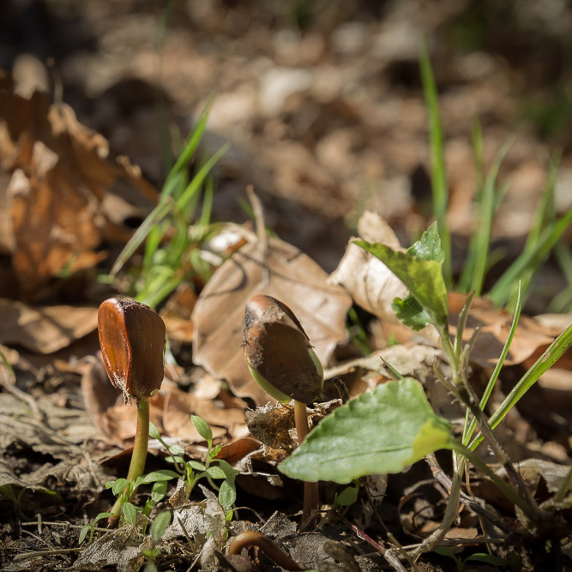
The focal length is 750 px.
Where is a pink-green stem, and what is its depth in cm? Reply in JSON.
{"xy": [135, 459], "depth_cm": 11.6}
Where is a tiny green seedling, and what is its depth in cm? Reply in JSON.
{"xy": [284, 366], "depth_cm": 10.4}
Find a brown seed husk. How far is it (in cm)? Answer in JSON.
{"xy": [132, 346], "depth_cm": 10.6}
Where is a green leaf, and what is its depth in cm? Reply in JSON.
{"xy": [371, 436], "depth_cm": 9.6}
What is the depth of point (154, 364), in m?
0.109
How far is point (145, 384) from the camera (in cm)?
10.9
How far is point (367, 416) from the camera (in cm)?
9.7
